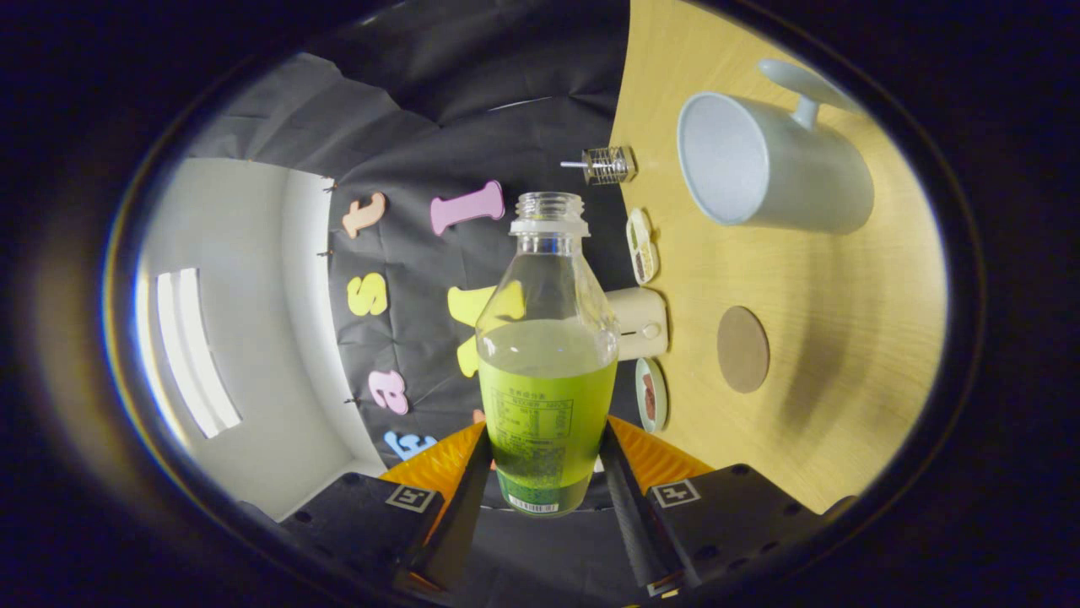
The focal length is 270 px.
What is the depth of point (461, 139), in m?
0.807
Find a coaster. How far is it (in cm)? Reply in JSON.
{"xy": [742, 349], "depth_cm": 24.5}
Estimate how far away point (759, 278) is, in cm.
20.0
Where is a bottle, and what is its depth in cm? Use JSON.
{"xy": [547, 363], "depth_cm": 8.0}
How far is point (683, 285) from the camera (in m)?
0.428
